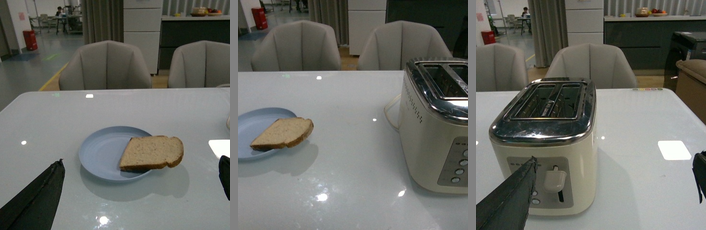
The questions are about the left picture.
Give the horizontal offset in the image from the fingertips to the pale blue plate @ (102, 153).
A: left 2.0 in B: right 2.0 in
A: left 2.0 in
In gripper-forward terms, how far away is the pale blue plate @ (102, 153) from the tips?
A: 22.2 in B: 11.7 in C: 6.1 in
B: 11.7 in
